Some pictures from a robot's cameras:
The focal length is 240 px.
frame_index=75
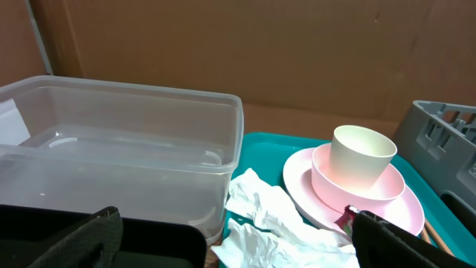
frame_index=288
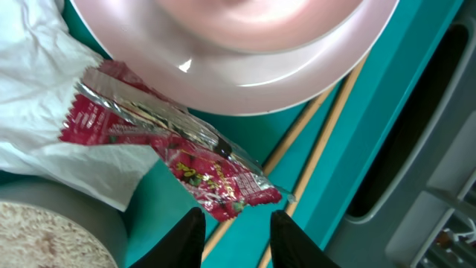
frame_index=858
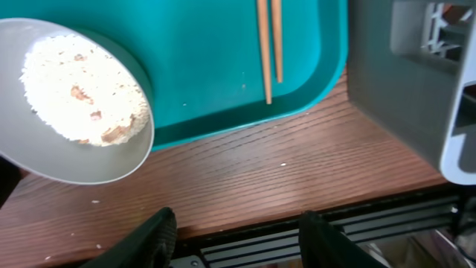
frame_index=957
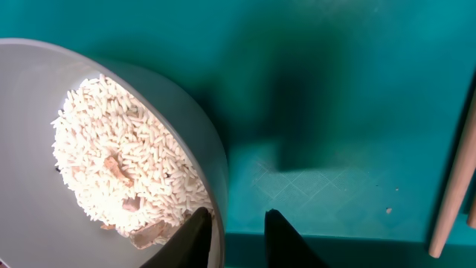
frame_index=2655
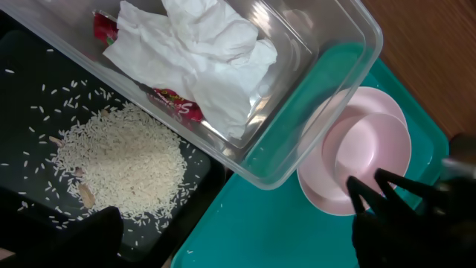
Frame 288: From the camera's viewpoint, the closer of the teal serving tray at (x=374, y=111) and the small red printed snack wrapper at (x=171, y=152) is the small red printed snack wrapper.
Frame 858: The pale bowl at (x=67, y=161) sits 0.197 metres from the camera.
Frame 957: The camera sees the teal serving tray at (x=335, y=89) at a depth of 0.097 metres.
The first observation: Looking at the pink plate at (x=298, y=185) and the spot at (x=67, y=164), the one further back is the pink plate at (x=298, y=185).
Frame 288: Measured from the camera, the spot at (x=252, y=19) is 0.145 metres away.
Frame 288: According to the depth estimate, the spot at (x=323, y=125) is 0.180 metres from the camera.
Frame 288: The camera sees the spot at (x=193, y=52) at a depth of 0.149 metres.
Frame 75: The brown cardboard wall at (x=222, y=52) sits 0.569 metres from the camera.
